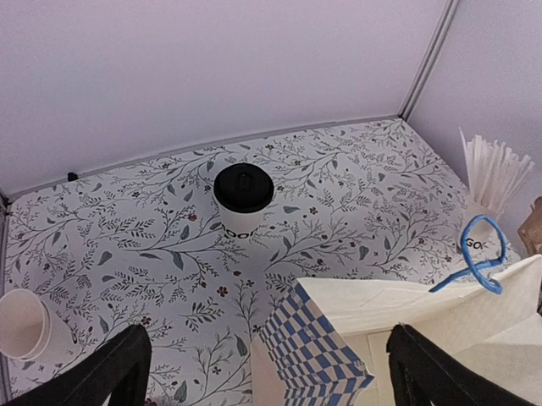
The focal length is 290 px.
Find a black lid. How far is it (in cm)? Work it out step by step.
Pixel: (243, 188)
Endpoints: (214, 188), (273, 188)
Span in the image = 273 − 214 = 59 px
Real span ≈ 8.6 cm
Distance from the camera = focal length × real span / span in the image = 290 × 8.6 / 59 = 42.3 cm
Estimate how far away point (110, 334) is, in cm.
35.3
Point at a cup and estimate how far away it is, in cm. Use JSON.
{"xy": [44, 342], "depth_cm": 23.2}
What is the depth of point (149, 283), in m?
0.417
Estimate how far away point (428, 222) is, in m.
0.581
